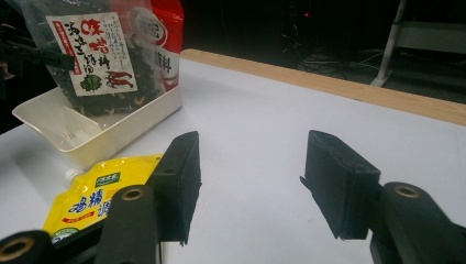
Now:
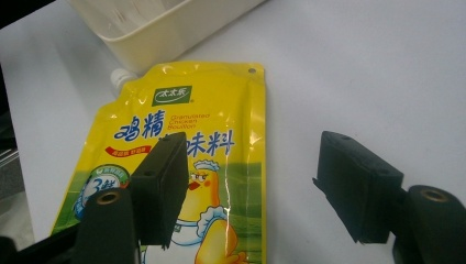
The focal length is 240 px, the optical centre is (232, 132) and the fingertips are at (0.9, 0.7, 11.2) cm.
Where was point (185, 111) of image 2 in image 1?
[116, 187]
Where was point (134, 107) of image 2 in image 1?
[82, 191]
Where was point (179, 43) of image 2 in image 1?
[112, 148]
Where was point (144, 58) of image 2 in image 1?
[89, 160]
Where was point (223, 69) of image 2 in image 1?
[140, 160]
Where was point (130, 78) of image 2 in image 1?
[79, 174]
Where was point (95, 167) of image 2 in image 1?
[55, 231]
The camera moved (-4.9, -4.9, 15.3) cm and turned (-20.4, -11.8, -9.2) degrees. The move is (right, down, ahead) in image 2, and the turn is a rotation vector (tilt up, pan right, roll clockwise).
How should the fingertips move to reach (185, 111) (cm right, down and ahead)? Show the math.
Match in image 1: (116, 187)
Lens distortion: small
Without the rotation = (116, 187) rotated by (20.4, 11.8, 9.2) degrees = (173, 86)
Parallax in y = 86 - 111 = -25 px
Pixels from centre = 86 - 132 = -46 px
Depth = (focal length * move down - pixels from centre * move ahead) / parallax = (240 * (-4.9) - (-46) * 15.3) / (-25) = (-1176 - (-703.8)) / (-25) = -472.2 / (-25) = 18.9 cm
Right of the camera = (x - centre x) * depth / focal length = (185 - 232) * 18.9 / 240 = -3.7 cm
Down from the camera = (y - centre y) * depth / focal length = (111 - 132) * 18.9 / 240 = -1.7 cm
From the fingertips = (right, down, depth) - fingertips = (-3.7, -1.7, 18.9) - (0.9, 0.7, 11.2) = (-4.6, -2.4, 7.7) cm
Between the fingers? no
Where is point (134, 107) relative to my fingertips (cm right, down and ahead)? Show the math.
Match in image 1: (82, 191)
Lens distortion: small
Without the rotation = (82, 191) rotated by (20.4, 11.8, 9.2) degrees = (144, 84)
Parallax in y = 84 - 107 = -23 px
Pixels from centre = 84 - 132 = -48 px
Depth = (focal length * move down - pixels from centre * move ahead) / parallax = (240 * (-4.9) - (-48) * 15.3) / (-23) = (-1176 - (-734.4)) / (-23) = -441.6 / (-23) = 19.2 cm
Right of the camera = (x - centre x) * depth / focal length = (134 - 232) * 19.2 / 240 = -7.8 cm
Down from the camera = (y - centre y) * depth / focal length = (107 - 132) * 19.2 / 240 = -2.0 cm
From the fingertips = (right, down, depth) - fingertips = (-7.8, -2.0, 19.2) - (0.9, 0.7, 11.2) = (-8.7, -2.7, 8.0) cm
Between the fingers? no
